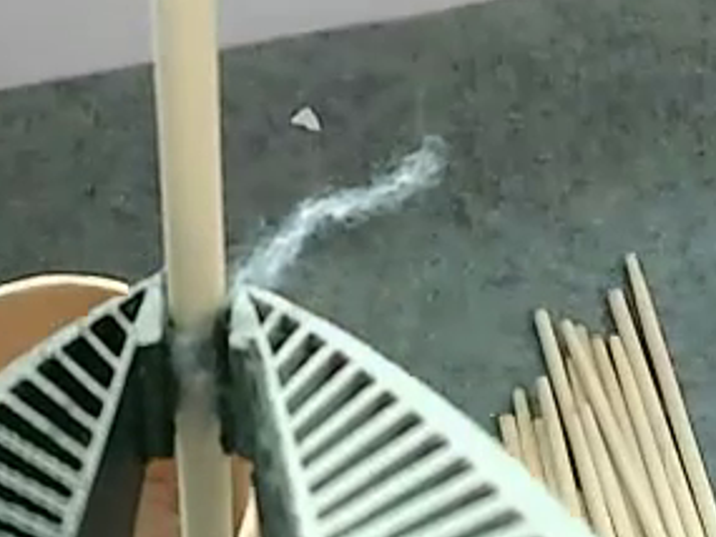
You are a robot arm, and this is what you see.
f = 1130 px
Prompt: Find the real distance, not the image one, between the surface at (317, 91) and the surface at (320, 33).
a) 1.4 cm
b) 3.2 cm
c) 0.7 cm
d) 6.9 cm
Response: b) 3.2 cm

Prompt: i need the depth for the surface at (227, 171)
a) 45.1 cm
b) 10.5 cm
c) 21.8 cm
Response: a) 45.1 cm

Prompt: I want to know how far the surface at (317, 91) is from the camera.
a) 75.8 cm
b) 46.8 cm
c) 122.8 cm
Response: b) 46.8 cm

Prompt: How far off is the surface at (390, 319) from whoever took this picture?
a) 25.7 cm
b) 41.7 cm
Response: b) 41.7 cm

Prompt: Tell me how far into the scene the surface at (709, 262) sits, measured from the camera.
a) 184.1 cm
b) 380.6 cm
c) 43.0 cm
d) 89.0 cm
Response: c) 43.0 cm

Prompt: Depth reading at the surface at (320, 33)?
a) 48.3 cm
b) 95.3 cm
c) 67.9 cm
Response: a) 48.3 cm

Prompt: How far is the surface at (624, 209) from me, looking through this camera?
a) 68.9 cm
b) 168.0 cm
c) 44.1 cm
d) 107.5 cm
Response: c) 44.1 cm

